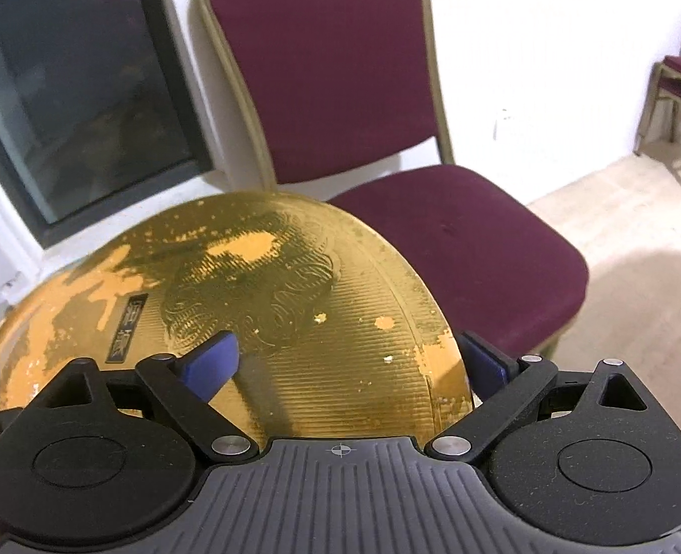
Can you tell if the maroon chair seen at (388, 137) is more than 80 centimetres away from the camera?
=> no
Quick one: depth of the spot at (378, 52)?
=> 56.0 centimetres
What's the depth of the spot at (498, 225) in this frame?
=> 54.6 centimetres
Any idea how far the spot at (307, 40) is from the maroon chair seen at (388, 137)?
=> 23.5 centimetres
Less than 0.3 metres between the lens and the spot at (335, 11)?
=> no
